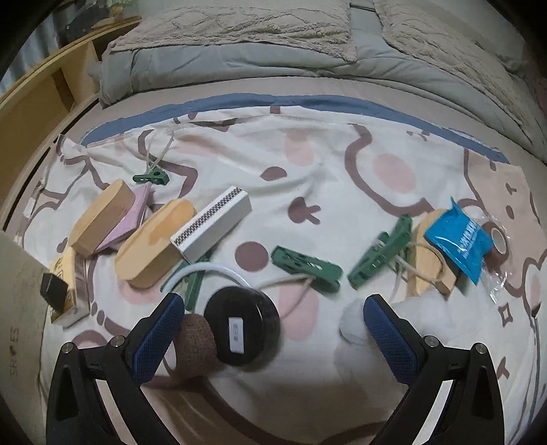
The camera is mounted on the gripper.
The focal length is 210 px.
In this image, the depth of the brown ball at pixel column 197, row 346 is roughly 9.5 centimetres.
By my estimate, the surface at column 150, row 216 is 15.4 centimetres from the camera.
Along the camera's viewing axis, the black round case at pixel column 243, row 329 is 10.6 centimetres out.
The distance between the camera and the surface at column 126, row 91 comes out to 38.2 centimetres.
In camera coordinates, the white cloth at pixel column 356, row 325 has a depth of 11.6 centimetres.
